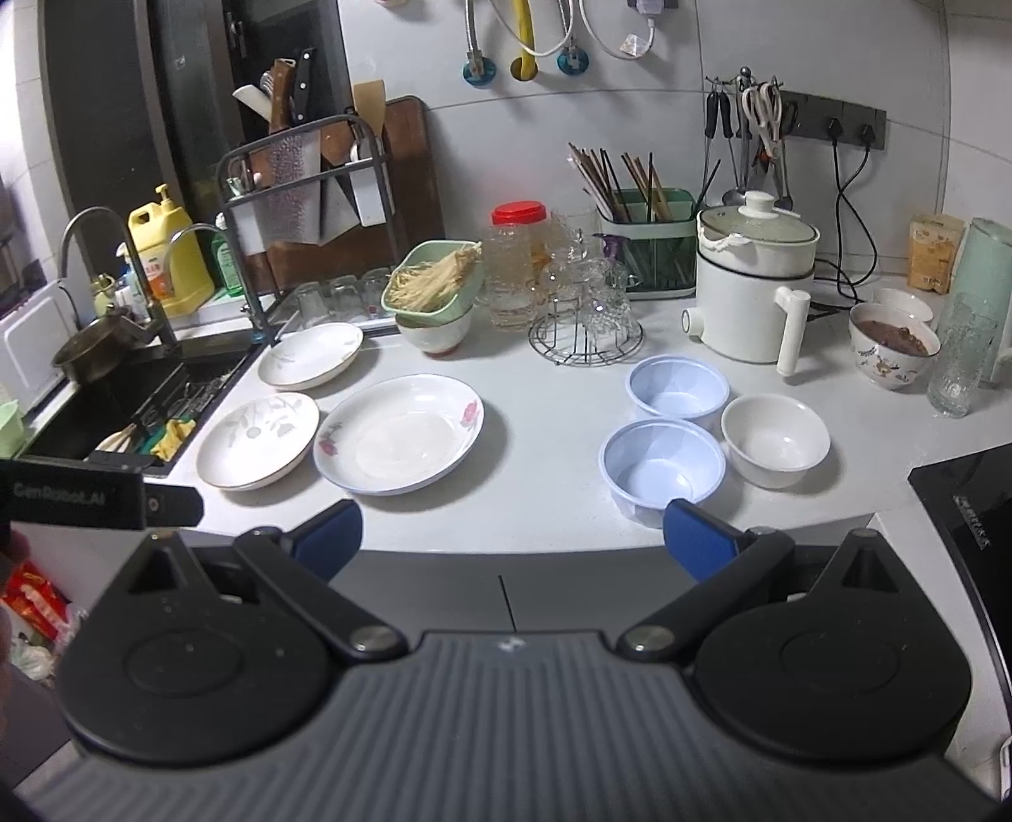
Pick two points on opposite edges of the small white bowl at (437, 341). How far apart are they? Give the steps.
Real size ≈ 9.3 cm
Opposite edges: (403, 336), (467, 332)
Size in pixels = sqrt((467 - 403)^2 + (336 - 332)^2) = 64 px
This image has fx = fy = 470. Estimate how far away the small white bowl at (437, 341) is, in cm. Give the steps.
Distance = focal length * real size / size in pixels = 470 * 9.3 / 64 = 68.3 cm
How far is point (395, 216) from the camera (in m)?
0.703
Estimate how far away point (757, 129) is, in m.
0.568
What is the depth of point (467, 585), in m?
0.442
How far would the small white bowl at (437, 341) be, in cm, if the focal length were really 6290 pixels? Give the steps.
Distance = focal length * real size / size in pixels = 6290 * 9.3 / 64 = 914.0 cm
